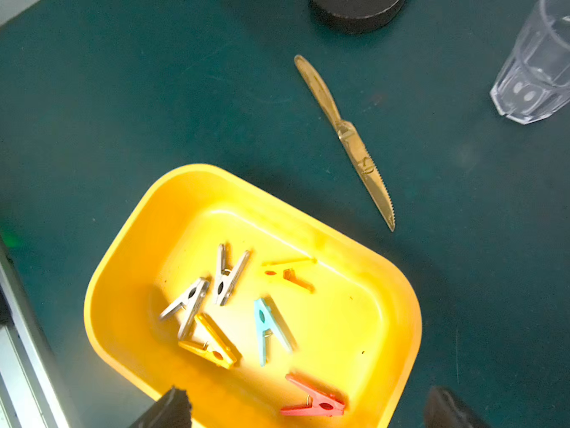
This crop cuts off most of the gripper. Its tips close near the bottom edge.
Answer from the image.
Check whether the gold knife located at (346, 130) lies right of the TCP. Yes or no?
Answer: yes
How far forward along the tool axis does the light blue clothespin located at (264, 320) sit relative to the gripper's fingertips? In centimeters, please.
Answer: about 15.5 cm
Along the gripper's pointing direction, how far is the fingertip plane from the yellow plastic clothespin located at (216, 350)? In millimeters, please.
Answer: about 139 mm
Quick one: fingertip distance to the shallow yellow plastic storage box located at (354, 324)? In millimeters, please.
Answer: about 185 mm
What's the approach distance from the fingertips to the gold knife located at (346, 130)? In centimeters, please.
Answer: about 28.1 cm
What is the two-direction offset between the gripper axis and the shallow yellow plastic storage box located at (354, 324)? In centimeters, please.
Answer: 4.8 cm right, then 9.3 cm down
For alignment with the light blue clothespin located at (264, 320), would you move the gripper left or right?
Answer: left
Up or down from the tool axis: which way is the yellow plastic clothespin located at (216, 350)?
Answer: down
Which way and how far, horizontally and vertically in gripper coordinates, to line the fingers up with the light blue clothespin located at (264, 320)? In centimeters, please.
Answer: 3.8 cm left, then 9.2 cm down
